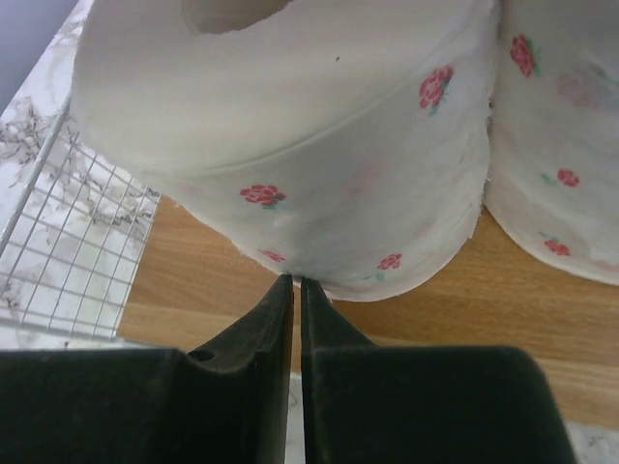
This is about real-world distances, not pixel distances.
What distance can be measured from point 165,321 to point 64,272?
0.381 feet

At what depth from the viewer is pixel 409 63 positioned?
63 millimetres

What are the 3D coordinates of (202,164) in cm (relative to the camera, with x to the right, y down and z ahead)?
(-2.1, -1.3, 7.1)

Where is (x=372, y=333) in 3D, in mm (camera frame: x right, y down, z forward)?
(26, 42, 160)

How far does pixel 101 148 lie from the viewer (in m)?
0.076

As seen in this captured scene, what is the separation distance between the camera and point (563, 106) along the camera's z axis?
0.080 meters

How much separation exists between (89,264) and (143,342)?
0.091 meters

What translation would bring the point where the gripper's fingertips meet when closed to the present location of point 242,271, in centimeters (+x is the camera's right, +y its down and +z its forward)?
(-2.9, -0.1, 4.4)

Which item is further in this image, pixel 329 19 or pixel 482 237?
pixel 482 237

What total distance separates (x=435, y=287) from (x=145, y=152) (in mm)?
125

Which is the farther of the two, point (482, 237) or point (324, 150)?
point (482, 237)

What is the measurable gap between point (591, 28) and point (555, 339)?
4.35 inches

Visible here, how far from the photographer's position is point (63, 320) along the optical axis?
9.54 inches

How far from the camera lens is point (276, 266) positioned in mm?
127

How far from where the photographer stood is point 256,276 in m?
0.189

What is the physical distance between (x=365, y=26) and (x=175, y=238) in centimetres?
18.0

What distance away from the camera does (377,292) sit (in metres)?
0.153

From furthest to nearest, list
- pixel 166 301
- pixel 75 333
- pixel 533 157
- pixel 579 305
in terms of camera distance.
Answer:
1. pixel 75 333
2. pixel 166 301
3. pixel 579 305
4. pixel 533 157

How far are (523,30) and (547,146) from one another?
0.031 metres

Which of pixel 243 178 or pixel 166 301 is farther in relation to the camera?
pixel 166 301

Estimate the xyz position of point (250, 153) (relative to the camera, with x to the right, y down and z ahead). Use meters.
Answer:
(-0.011, -0.015, 0.069)

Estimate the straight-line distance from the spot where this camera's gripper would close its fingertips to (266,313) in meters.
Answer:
0.049

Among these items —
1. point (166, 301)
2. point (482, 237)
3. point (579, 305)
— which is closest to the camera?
point (579, 305)

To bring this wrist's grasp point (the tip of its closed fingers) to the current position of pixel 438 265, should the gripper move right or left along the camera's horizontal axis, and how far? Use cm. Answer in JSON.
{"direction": "right", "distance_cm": 5.7}

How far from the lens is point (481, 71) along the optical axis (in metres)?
0.079

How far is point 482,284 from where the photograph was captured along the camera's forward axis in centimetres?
15.2

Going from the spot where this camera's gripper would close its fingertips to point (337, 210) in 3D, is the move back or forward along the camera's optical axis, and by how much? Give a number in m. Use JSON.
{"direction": "back", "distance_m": 0.060}
